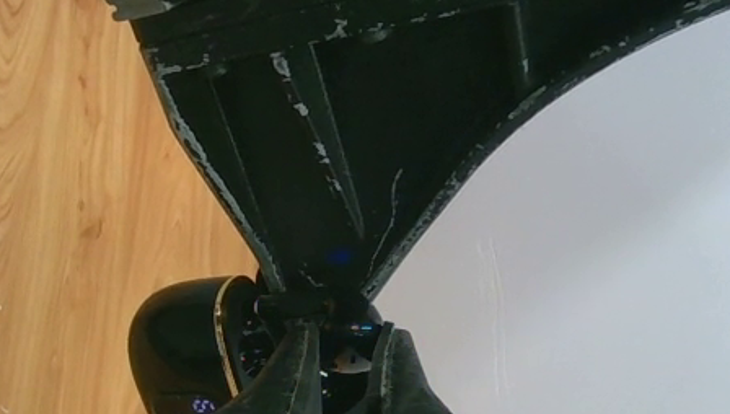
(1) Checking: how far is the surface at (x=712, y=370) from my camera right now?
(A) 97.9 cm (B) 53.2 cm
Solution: B
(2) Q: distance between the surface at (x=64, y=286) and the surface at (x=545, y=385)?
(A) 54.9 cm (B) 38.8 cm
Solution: B
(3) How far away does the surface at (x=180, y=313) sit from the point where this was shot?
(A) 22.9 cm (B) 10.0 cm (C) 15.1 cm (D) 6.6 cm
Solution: C
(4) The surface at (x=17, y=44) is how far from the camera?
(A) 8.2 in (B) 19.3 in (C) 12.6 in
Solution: B
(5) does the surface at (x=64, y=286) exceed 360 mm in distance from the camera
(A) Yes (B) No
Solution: A
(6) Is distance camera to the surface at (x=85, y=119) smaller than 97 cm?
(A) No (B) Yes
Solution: B
